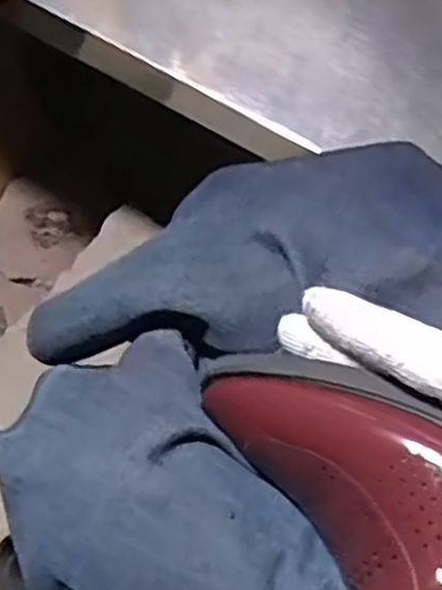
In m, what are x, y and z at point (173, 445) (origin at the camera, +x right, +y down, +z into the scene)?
(-0.023, 0.073, 0.365)

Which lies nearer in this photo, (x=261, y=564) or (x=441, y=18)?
(x=261, y=564)

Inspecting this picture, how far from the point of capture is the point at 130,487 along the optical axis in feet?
1.163

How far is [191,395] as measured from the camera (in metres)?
0.384

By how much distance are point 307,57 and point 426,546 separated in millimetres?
385

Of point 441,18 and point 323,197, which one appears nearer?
point 323,197

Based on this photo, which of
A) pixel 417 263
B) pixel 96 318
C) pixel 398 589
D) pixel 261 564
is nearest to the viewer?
pixel 398 589

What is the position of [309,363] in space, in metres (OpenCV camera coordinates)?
(0.041, 0.032, 0.359)

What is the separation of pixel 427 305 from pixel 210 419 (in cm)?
12.1

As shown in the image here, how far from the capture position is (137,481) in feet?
1.165

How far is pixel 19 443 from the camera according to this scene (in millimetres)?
387

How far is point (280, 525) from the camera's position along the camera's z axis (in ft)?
1.196

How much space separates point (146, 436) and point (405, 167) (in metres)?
0.232

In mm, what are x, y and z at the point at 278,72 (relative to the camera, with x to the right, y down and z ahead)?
(40, -156, 570)

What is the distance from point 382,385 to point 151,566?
13.5 cm

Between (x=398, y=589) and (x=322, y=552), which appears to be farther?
(x=322, y=552)

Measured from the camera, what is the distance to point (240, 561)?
34.8 cm

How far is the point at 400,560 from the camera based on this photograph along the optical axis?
0.307 meters

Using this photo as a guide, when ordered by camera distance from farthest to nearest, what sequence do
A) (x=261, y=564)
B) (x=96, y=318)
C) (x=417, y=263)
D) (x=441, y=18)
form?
(x=441, y=18) > (x=96, y=318) > (x=417, y=263) > (x=261, y=564)

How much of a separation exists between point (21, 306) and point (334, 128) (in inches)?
29.79

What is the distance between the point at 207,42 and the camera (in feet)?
1.885

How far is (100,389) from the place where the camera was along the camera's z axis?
39.2 cm

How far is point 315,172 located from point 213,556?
21.4 centimetres
